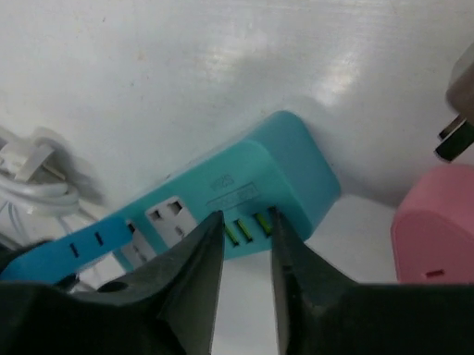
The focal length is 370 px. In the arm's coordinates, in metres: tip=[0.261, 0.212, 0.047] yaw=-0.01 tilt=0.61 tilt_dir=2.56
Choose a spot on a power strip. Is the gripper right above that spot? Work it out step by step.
Power strip: pixel (275, 166)
Spot straight below the gripper: (252, 213)
Error right in the picture: about 0.010 m
Error up in the picture: about 0.024 m
Picture right, in the arm's axes = (cos(yaw), sin(yaw)) = (cos(-0.01), sin(-0.01)) = (1.000, -0.010)
Picture up, in the arm's axes = (-sin(yaw), cos(yaw)) = (0.010, 1.000)
Move = error right * picture right + error up * picture up = 0.010 * (1.000, -0.010) + 0.024 * (0.010, 1.000) = (0.010, 0.024) m
New position = tip + move = (0.261, 0.212) + (0.010, 0.024) = (0.271, 0.236) m
Length of the move = sqrt(0.010^2 + 0.024^2) = 0.026 m
Lined up (within 0.02 m)? 0.026 >= 0.02, so no
